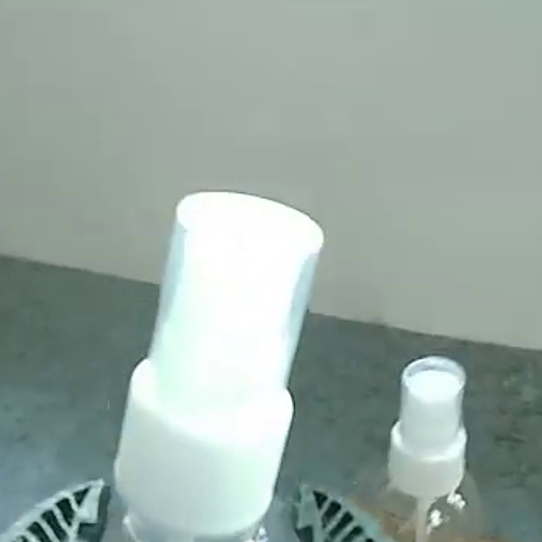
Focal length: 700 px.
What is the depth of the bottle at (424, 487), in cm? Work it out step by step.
True size ≈ 3.2 cm
Edges: (375, 494), (473, 482)
Size in pixels = √((473 − 375)² + (494 − 482)²) = 99 px
Distance = focal length × true size / size in pixels = 700 × 3.2 / 99 = 22.6 cm
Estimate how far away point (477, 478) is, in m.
0.34
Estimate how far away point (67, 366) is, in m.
0.45
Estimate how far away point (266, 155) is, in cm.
40.3
